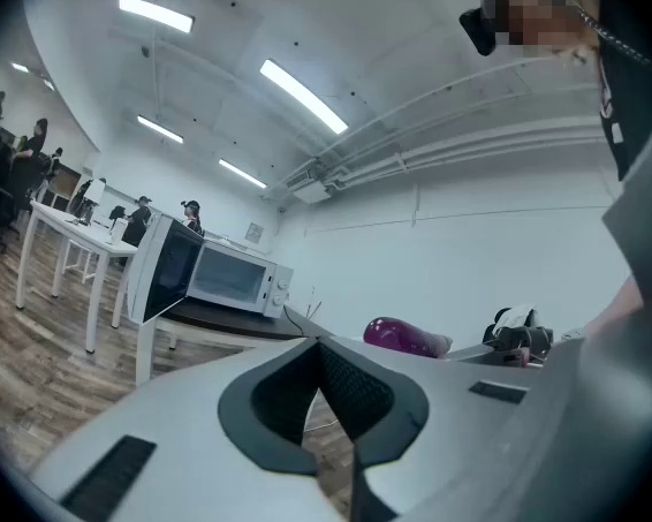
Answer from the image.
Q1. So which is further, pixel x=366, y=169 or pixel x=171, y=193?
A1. Pixel x=171, y=193.

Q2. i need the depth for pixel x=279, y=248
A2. About 4.62 meters.

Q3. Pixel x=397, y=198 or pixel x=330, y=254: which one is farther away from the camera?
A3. Pixel x=330, y=254.

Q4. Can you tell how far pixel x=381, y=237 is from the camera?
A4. About 2.45 meters.

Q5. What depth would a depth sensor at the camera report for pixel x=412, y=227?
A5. About 2.15 meters.

